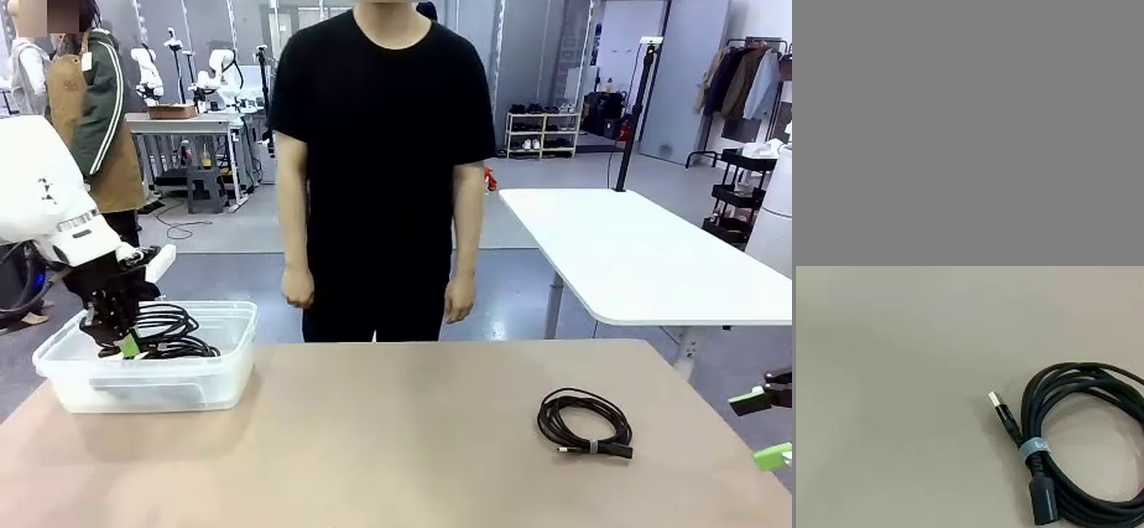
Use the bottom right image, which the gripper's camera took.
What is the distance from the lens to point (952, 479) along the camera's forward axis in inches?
13.65

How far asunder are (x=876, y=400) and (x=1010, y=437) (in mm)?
107

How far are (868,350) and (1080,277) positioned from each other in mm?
241

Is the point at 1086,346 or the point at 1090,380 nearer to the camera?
the point at 1090,380

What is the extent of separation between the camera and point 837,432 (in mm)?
353

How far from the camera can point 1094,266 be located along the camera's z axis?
51.6cm

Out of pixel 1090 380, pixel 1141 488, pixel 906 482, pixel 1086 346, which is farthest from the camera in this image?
pixel 1086 346

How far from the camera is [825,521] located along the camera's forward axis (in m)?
0.313

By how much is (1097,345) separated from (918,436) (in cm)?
19.5

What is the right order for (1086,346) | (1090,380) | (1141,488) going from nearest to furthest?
(1141,488) → (1090,380) → (1086,346)

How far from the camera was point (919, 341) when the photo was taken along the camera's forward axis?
1.361 feet

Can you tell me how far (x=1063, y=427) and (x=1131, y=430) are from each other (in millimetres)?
62

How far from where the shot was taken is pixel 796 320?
40.9 centimetres

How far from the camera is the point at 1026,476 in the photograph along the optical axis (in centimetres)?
35.8

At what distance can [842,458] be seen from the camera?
0.342m

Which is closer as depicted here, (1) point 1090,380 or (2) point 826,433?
(2) point 826,433

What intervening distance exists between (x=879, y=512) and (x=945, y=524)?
0.046 metres

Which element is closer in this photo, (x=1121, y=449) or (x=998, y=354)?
(x=1121, y=449)

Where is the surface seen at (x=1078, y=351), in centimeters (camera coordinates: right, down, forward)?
(9.9, -4.0, 43.8)

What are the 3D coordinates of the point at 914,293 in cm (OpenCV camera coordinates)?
(-5.0, -9.6, 44.7)

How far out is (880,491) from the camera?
0.332m

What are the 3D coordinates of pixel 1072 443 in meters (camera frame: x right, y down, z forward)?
(0.082, 0.035, 0.382)
